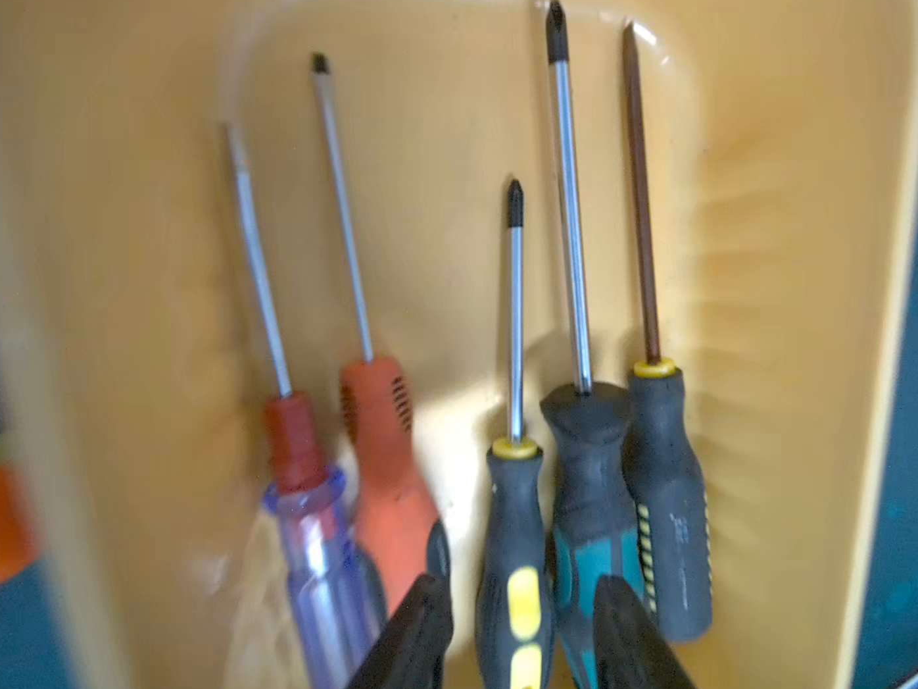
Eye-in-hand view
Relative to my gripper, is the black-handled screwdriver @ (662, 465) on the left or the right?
right
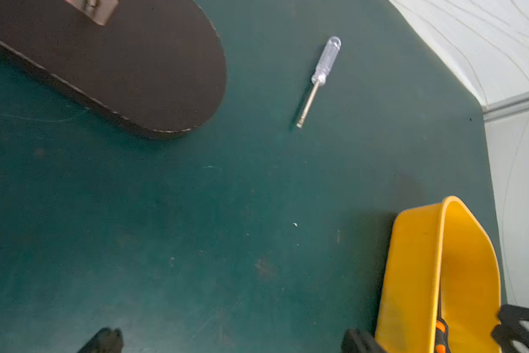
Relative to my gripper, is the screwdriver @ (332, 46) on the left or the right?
right
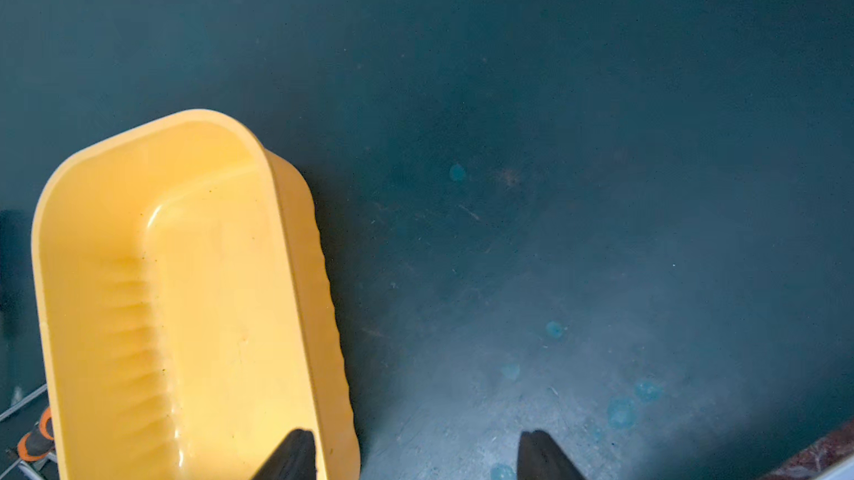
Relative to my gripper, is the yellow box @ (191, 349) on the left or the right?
left
